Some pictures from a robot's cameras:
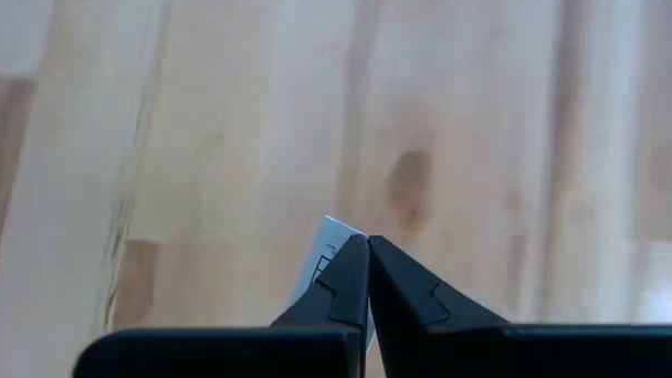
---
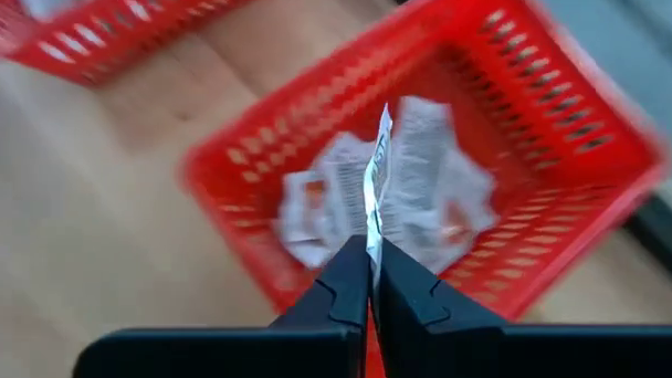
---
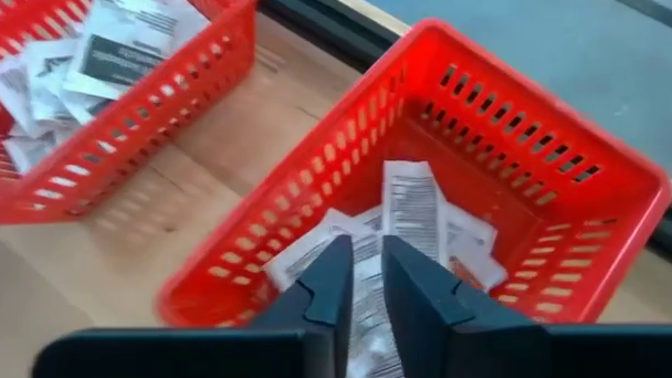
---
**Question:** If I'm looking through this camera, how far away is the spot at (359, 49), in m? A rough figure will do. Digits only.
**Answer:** 0.19

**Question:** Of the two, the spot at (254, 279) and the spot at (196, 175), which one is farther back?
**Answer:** spot at (196, 175)

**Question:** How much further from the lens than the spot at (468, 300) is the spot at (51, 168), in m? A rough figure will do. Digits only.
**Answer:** 0.07

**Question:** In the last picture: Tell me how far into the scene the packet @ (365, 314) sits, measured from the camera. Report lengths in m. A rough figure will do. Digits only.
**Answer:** 0.16

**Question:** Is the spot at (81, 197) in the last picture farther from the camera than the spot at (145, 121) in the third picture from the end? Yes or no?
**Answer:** Yes.

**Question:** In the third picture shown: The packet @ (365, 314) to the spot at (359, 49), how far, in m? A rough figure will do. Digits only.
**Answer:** 0.14

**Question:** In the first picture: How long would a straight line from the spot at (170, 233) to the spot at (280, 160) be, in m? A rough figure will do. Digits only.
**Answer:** 0.05

